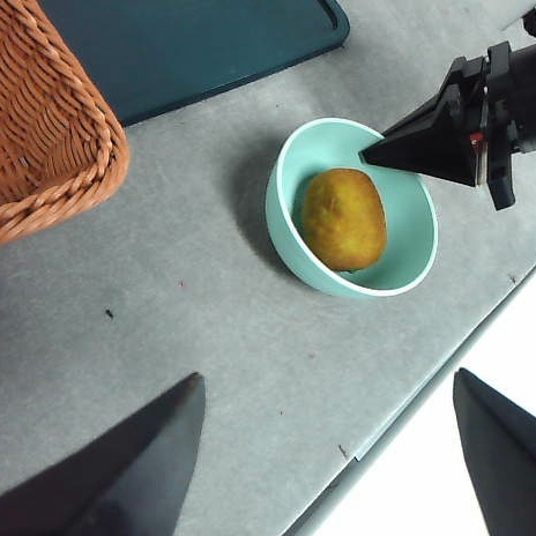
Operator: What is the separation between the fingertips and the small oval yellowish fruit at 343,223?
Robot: 210 millimeters.
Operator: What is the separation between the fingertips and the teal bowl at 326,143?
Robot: 254 millimeters.
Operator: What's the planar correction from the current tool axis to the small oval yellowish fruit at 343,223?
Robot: 7 millimeters right / 22 millimeters down.
